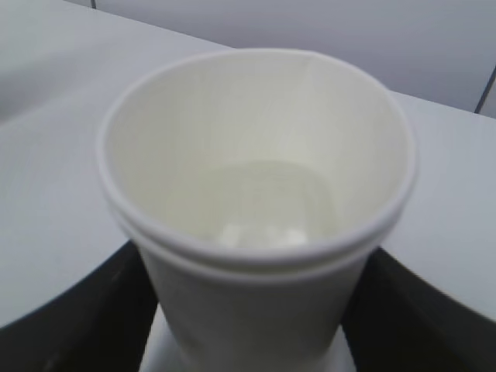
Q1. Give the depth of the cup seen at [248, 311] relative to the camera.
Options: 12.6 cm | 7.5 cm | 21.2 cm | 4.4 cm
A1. 7.5 cm

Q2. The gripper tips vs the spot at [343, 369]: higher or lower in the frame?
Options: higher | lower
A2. higher

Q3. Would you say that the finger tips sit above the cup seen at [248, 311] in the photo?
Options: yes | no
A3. yes

